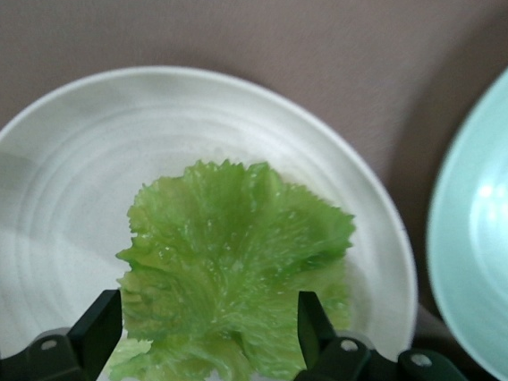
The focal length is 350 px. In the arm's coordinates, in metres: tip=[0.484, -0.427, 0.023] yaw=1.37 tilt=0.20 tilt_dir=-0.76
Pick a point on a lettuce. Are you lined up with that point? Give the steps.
Lettuce: pixel (232, 274)
Where the gripper would land: (209, 314)
Offset right in the picture: about 0.013 m
Offset up in the picture: about 0.023 m
Picture right, in the arm's axes = (cos(yaw), sin(yaw)) = (cos(1.37), sin(1.37)) = (0.199, 0.980)
Picture up, in the arm's axes = (-sin(yaw), cos(yaw)) = (-0.980, 0.199)
Move = offset right * picture right + offset up * picture up = 0.013 * (0.199, 0.980) + 0.023 * (-0.980, 0.199) = (-0.020, 0.017) m
New position = tip + move = (0.484, -0.427) + (-0.020, 0.017) = (0.464, -0.410) m
Length of the move = sqrt((-0.020)^2 + 0.017^2) = 0.026 m
Lined up (within 0.02 m)? 0.026 >= 0.02, so no
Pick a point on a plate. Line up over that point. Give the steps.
Plate: pixel (39, 190)
Where the gripper would land: (209, 314)
Offset right in the picture: about -0.087 m
Offset up in the picture: about 0.056 m
Picture right, in the arm's axes = (cos(yaw), sin(yaw)) = (cos(1.37), sin(1.37)) = (0.199, 0.980)
Picture up, in the arm's axes = (-sin(yaw), cos(yaw)) = (-0.980, 0.199)
Move = offset right * picture right + offset up * picture up = -0.087 * (0.199, 0.980) + 0.056 * (-0.980, 0.199) = (-0.072, -0.074) m
New position = tip + move = (0.484, -0.427) + (-0.072, -0.074) = (0.412, -0.501) m
Length of the move = sqrt((-0.072)^2 + (-0.074)^2) = 0.103 m
Lined up before the move (within 0.02 m)? 0.103 >= 0.02, so no
